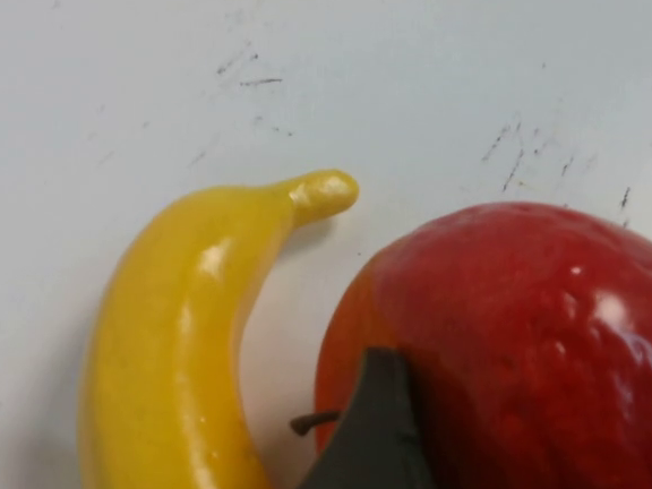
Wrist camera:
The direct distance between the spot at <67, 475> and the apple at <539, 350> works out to 13 cm.
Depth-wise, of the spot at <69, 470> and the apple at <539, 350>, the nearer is the apple at <539, 350>.
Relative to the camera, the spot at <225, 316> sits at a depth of 15 cm.
